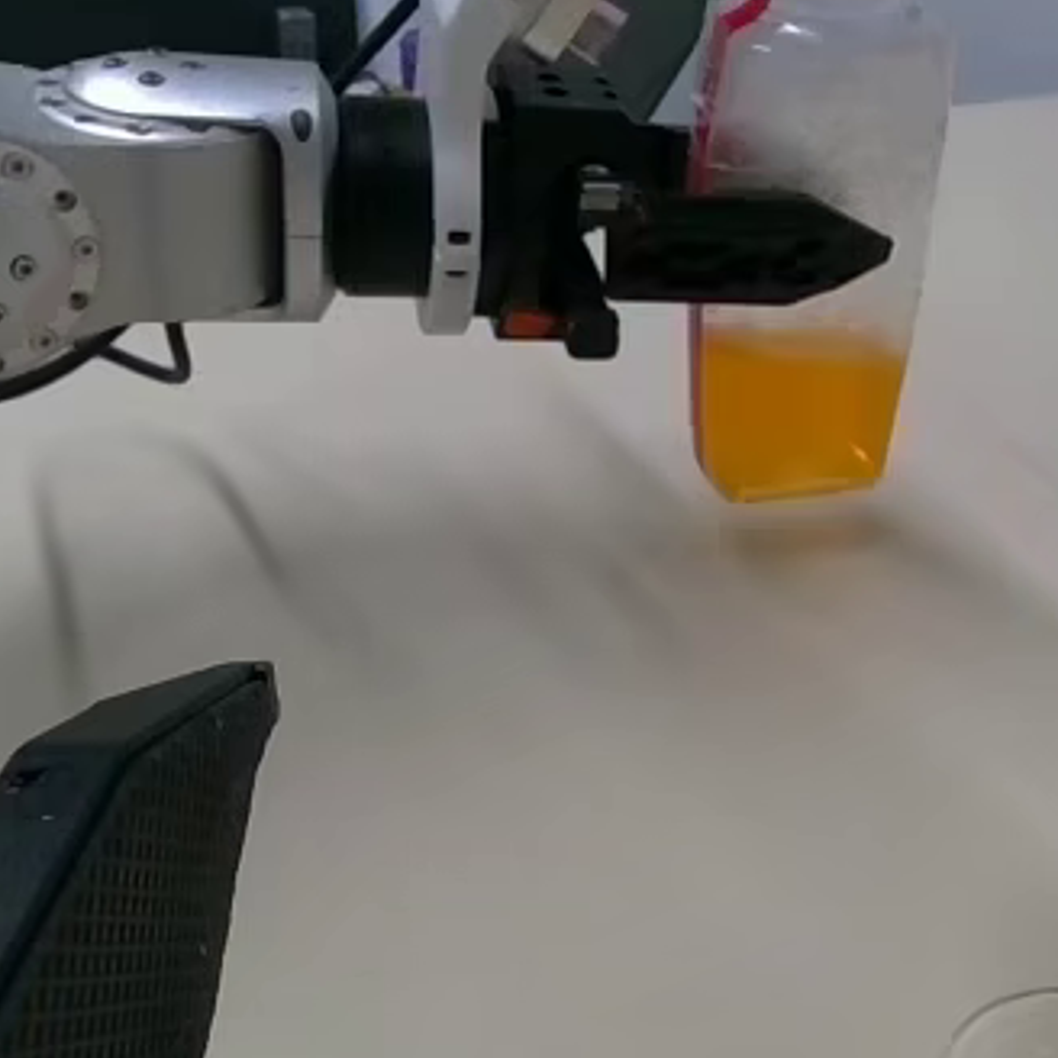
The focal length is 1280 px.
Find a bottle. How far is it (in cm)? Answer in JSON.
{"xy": [830, 72], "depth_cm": 30.0}
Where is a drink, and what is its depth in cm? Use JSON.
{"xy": [795, 401], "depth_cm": 35.6}
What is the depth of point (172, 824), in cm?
8.1
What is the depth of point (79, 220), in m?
0.273
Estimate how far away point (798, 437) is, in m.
0.364
